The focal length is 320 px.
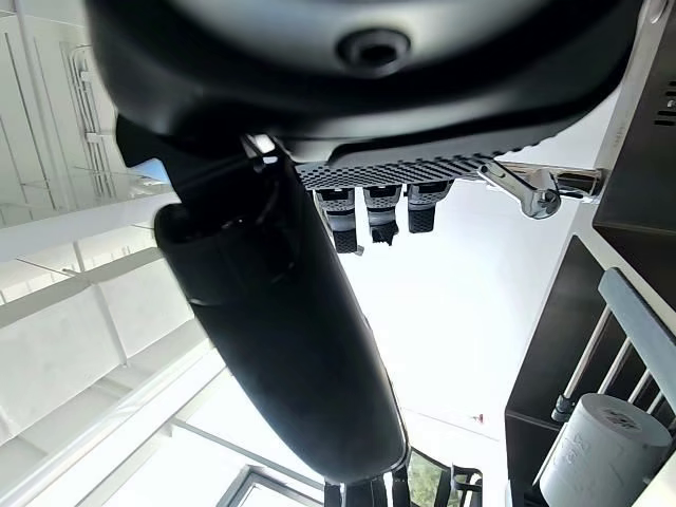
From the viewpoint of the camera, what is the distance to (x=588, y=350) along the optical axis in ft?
1.20

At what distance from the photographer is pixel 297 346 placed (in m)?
0.07

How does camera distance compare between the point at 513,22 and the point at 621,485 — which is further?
the point at 621,485

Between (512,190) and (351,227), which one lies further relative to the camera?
(512,190)

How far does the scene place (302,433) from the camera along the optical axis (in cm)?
8.4

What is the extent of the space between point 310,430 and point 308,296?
0.04 m

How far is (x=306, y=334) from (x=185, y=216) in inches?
1.36

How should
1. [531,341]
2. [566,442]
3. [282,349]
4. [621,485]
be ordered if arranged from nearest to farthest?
1. [282,349]
2. [621,485]
3. [566,442]
4. [531,341]

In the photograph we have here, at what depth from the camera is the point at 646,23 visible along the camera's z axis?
338mm

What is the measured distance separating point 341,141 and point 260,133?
15mm

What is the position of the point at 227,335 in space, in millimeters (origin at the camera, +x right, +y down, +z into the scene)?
(-24, 16, 70)

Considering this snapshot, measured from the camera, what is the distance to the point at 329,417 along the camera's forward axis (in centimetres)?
8.3

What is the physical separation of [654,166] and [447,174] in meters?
0.42

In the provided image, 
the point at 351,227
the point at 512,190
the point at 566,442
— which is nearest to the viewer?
the point at 351,227

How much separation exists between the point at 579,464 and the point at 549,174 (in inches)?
12.66

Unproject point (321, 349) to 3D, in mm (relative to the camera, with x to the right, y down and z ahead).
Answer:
(-4, 19, 73)

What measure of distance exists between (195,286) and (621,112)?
0.52 metres

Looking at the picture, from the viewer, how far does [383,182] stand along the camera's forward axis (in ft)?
0.36

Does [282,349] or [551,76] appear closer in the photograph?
[551,76]

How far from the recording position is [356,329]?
77 millimetres

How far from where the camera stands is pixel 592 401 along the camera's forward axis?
31.7 centimetres

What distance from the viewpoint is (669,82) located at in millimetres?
328

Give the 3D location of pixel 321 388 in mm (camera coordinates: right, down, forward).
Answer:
(-4, 30, 78)
